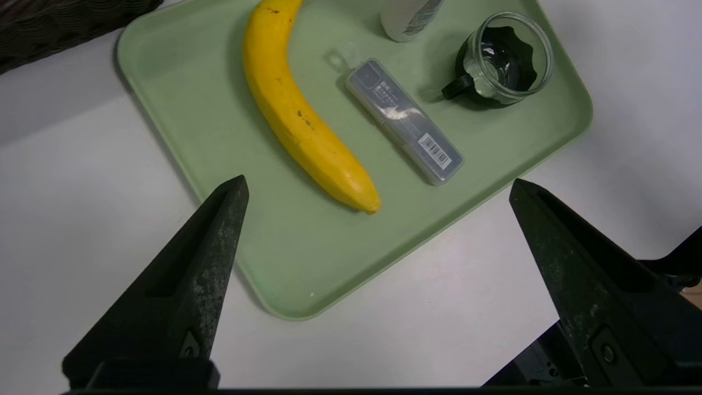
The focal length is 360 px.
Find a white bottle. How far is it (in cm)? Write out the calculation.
Location: (408, 15)
Edges: (381, 20), (431, 20)
Span in the image = 431 - 381 = 50 px
Real span ≈ 4.3 cm
Depth = focal length * real span / span in the image = 360 * 4.3 / 50 = 31.0 cm
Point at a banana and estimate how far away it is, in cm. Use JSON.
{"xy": [313, 144], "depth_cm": 26.3}
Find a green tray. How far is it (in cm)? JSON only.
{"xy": [318, 247], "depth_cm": 29.2}
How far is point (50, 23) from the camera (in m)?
0.234
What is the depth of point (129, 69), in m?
0.266
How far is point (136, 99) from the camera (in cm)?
27.2
